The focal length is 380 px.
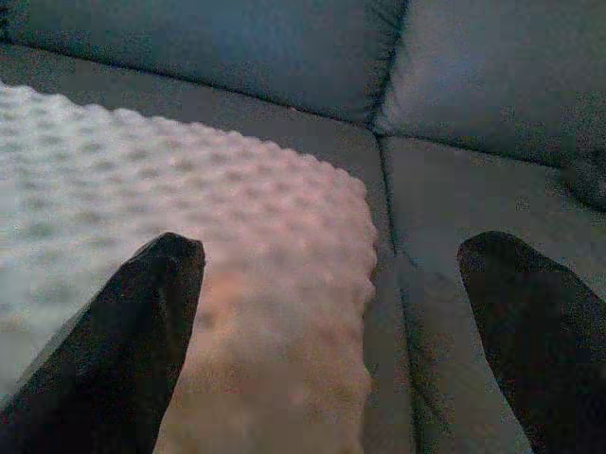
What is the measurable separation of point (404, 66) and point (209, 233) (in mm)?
418

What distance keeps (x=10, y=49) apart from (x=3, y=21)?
4.9cm

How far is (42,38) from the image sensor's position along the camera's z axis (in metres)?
0.482

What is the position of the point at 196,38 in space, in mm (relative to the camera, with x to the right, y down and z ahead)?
(-131, -228, 466)

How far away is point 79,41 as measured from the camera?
478mm

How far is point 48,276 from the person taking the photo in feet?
0.412

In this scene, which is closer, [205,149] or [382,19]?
[205,149]

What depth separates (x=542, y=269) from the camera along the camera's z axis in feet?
0.254

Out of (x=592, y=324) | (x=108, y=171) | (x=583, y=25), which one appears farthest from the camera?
(x=583, y=25)

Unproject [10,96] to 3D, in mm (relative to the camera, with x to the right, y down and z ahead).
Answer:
(-173, -75, 224)

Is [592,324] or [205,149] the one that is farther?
[205,149]

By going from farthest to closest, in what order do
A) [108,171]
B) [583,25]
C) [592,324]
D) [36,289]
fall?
[583,25]
[108,171]
[36,289]
[592,324]

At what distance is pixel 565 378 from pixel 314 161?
8.11 inches

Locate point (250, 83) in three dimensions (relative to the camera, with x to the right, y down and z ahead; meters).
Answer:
(-0.068, -0.180, 0.490)

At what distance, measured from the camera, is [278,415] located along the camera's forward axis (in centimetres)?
11.8

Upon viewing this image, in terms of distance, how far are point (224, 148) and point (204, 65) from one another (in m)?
0.305

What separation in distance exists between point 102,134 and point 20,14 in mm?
416

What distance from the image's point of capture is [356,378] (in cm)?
14.1

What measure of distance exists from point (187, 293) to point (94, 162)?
13.8 cm

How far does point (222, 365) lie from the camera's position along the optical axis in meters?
0.121

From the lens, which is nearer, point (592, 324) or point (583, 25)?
point (592, 324)

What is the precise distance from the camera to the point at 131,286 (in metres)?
0.069

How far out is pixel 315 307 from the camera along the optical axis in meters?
0.152
